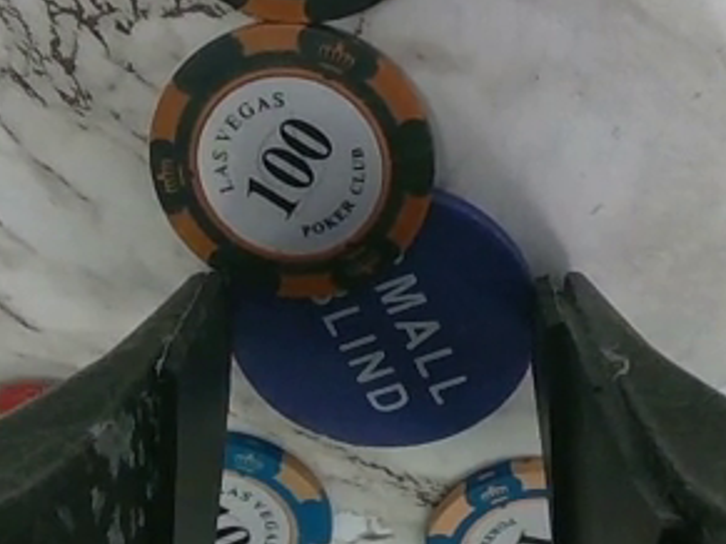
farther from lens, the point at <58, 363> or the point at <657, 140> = the point at <58, 363>
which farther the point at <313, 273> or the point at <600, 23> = the point at <313, 273>
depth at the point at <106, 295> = 0.157 meters
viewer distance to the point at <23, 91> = 0.139 meters
